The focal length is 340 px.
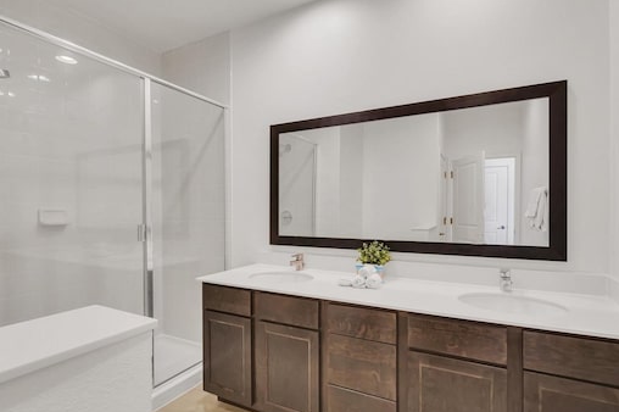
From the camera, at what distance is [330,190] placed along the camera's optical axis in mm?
2288

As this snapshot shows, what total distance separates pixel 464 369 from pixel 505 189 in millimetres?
947

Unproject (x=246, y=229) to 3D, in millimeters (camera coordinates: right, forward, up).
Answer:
(-489, 2675, -192)

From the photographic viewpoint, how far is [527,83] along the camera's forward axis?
5.60ft

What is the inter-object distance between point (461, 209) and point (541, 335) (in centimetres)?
79

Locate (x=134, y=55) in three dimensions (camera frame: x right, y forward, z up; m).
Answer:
(-1.50, 3.02, 1.29)

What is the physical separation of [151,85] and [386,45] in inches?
62.1

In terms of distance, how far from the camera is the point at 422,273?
194 cm

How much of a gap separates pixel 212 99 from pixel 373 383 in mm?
2468

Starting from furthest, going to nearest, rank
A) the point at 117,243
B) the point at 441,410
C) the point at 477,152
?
the point at 117,243 > the point at 477,152 > the point at 441,410

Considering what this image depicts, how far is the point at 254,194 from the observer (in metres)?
2.65

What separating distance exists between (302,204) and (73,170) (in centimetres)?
147

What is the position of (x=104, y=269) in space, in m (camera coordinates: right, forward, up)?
(-1.35, 2.27, -0.43)

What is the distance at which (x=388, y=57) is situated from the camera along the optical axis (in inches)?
82.9

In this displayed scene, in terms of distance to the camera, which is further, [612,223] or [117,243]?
[117,243]

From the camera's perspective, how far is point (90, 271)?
7.29 ft

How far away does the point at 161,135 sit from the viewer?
2.50 m

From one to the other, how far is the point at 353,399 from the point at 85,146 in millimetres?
2221

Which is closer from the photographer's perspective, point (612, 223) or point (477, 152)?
point (612, 223)

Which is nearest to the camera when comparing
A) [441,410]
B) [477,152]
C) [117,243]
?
[441,410]

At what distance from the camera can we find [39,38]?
1.75m

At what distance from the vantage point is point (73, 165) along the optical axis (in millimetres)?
2198
